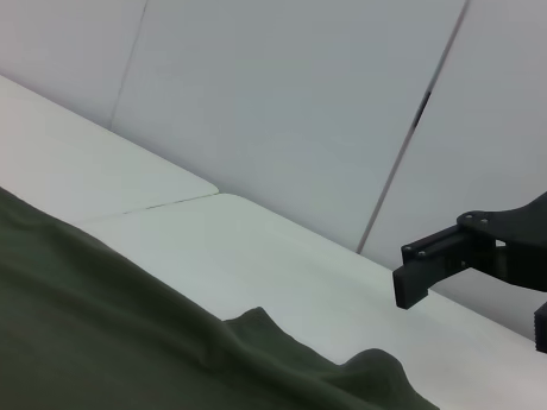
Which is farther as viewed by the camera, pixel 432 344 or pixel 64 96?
pixel 64 96

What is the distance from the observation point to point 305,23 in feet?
2.884

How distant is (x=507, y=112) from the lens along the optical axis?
31.95 inches

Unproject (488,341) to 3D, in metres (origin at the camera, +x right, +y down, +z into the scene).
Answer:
(0.217, 0.139, 0.758)

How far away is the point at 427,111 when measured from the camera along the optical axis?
843 millimetres

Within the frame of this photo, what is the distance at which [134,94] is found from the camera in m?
0.980

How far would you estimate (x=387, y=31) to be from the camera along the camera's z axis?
33.27 inches

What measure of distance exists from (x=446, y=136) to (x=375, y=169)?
0.295 ft

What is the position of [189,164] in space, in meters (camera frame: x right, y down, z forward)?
(-0.112, -0.054, 0.965)

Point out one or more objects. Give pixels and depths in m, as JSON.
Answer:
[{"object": "shirt", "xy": [32, 348], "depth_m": 0.430}]

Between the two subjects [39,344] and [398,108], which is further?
[398,108]

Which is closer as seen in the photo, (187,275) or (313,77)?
(187,275)

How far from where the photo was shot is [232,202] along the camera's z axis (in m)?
0.890

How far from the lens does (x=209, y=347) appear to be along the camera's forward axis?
1.605ft

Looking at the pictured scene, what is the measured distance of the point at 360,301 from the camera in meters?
0.732

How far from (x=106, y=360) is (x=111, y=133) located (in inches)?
22.71

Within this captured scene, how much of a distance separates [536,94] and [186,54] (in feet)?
1.403

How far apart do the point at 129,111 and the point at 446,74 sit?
0.424m
